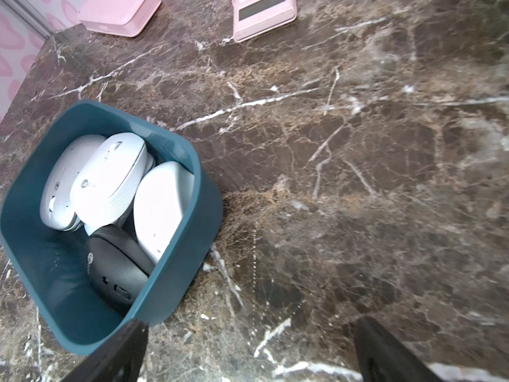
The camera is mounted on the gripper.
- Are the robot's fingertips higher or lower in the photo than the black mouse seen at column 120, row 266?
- lower
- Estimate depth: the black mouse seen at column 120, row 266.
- 19.6 cm
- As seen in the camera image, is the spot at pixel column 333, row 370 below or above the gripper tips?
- below
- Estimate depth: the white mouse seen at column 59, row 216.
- 24.1 cm
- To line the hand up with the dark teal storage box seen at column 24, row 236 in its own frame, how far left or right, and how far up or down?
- left 23.9 cm, down 5.0 cm
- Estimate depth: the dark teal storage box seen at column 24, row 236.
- 24.0 cm
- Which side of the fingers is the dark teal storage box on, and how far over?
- left 23.9 cm
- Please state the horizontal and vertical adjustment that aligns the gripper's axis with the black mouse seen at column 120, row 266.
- left 11.1 cm, down 4.5 cm
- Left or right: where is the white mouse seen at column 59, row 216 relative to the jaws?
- left
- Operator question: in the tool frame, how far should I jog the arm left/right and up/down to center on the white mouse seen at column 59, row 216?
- left 20.2 cm, down 3.3 cm
